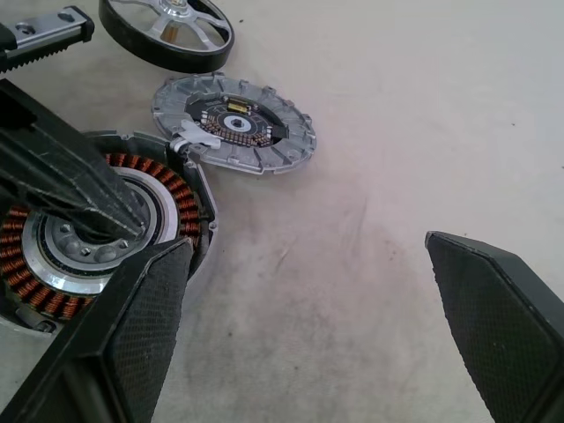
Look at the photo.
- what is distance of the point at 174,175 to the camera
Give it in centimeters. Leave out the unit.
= 12.7
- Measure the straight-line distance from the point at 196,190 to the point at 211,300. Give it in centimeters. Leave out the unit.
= 4.0
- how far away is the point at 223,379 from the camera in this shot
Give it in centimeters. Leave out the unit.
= 10.9
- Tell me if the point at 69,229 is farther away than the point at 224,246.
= no
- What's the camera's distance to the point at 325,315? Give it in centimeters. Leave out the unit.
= 12.8
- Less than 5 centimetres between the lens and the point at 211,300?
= no
